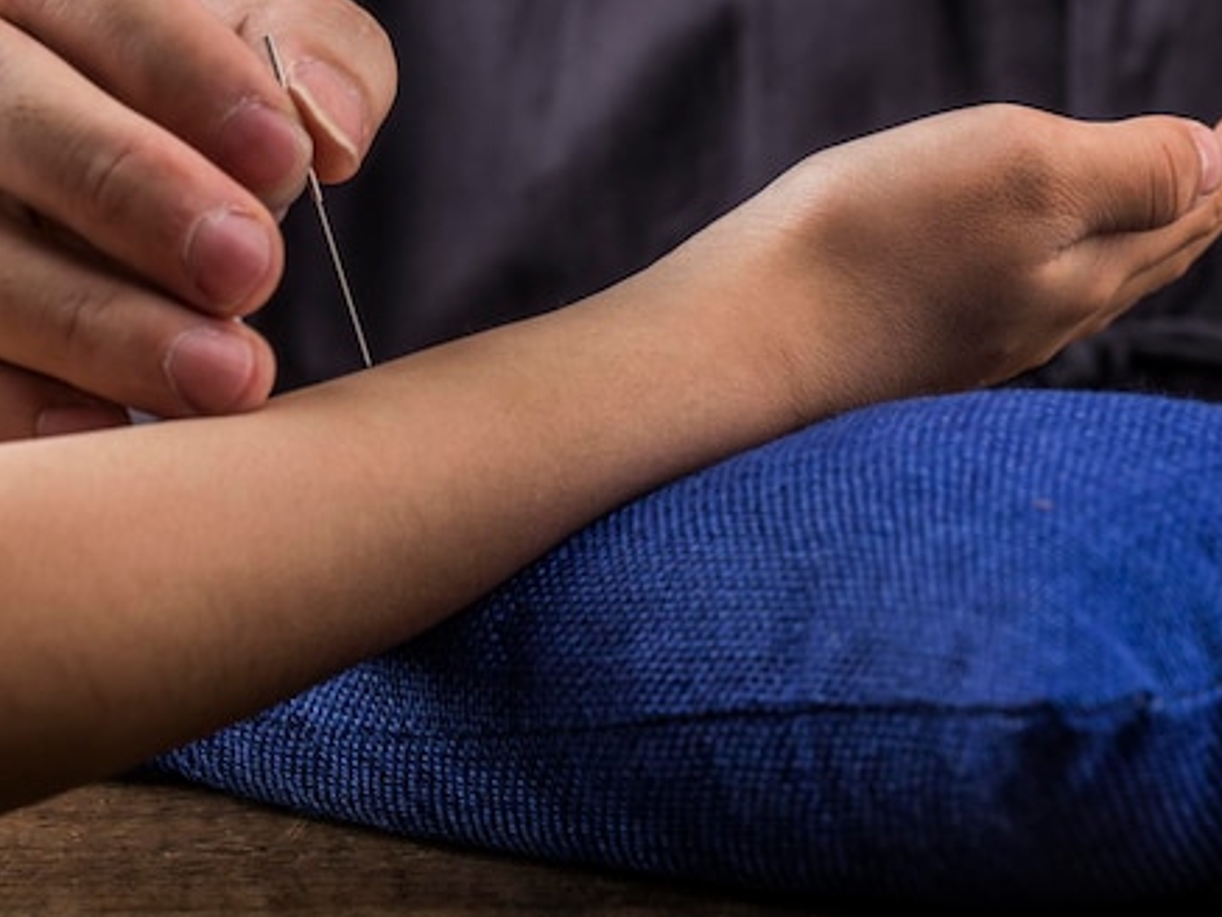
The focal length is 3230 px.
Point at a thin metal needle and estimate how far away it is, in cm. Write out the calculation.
Position in the image: (322, 213)
Endpoints: (267, 34), (367, 364)
Apparent size = √((367 - 267)² + (364 - 34)²) = 345 px
True size ≈ 4.3 cm
Depth = focal length · true size / apparent size = 3230 · 4.3 / 345 = 40.3 cm
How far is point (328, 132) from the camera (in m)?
0.387
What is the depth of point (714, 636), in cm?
33.3
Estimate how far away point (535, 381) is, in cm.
37.2
